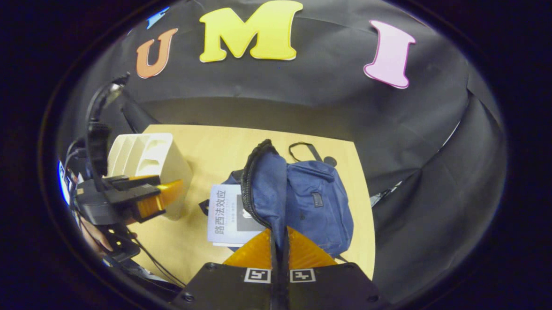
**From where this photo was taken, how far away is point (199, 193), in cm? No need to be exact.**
Approximately 45 centimetres.

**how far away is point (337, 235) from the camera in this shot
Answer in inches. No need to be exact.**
Close to 13 inches.

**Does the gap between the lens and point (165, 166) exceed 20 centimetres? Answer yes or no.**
yes

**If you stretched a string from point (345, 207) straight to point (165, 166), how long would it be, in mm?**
I'd say 510 millimetres.

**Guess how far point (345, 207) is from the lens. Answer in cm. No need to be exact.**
That's 38 centimetres.

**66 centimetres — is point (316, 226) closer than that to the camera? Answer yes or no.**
yes

